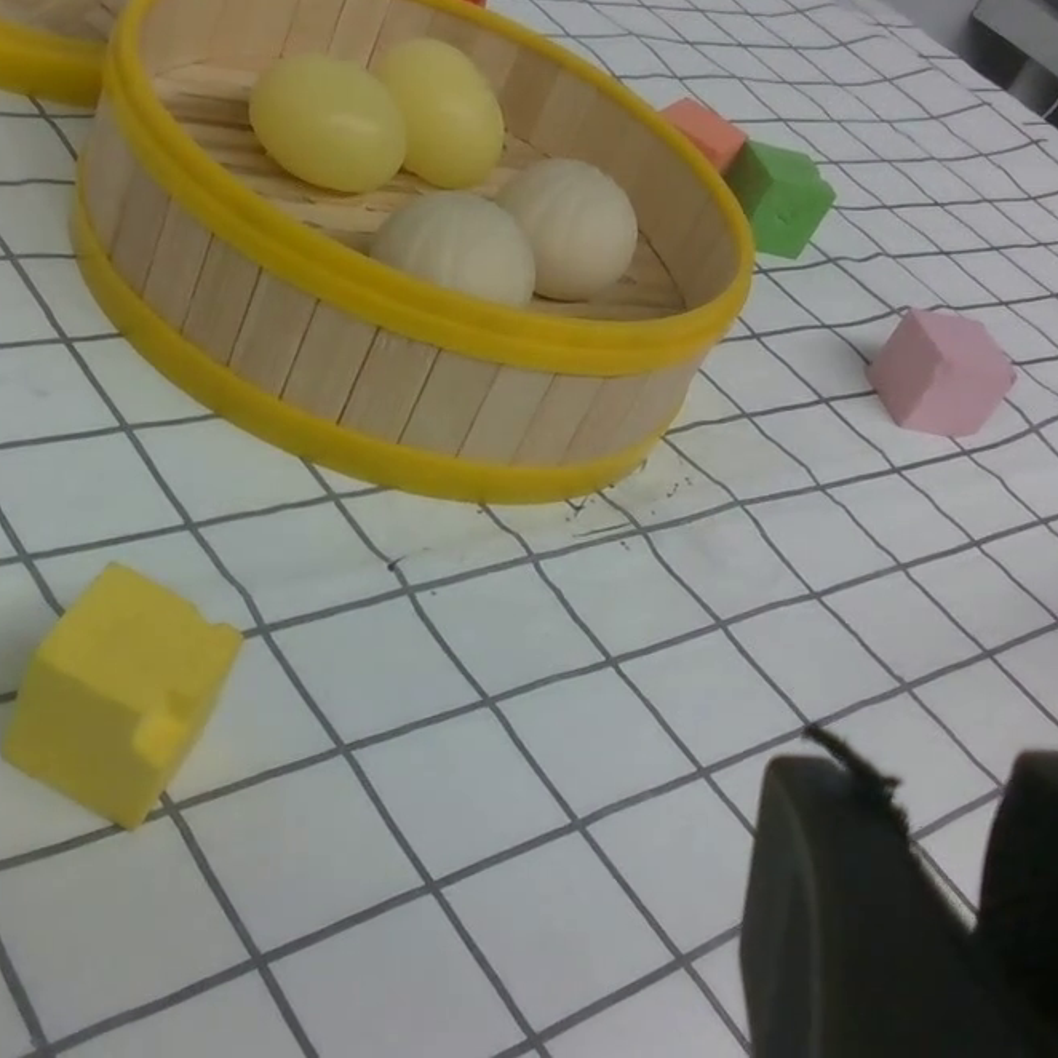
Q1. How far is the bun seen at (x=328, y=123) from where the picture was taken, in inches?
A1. Around 18.0 inches

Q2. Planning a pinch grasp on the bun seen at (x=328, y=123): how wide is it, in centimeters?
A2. Around 5.2 centimeters

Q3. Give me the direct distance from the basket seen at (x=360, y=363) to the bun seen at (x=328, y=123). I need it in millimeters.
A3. Around 100 millimeters

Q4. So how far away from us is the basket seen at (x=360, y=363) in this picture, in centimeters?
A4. Around 40.1 centimeters

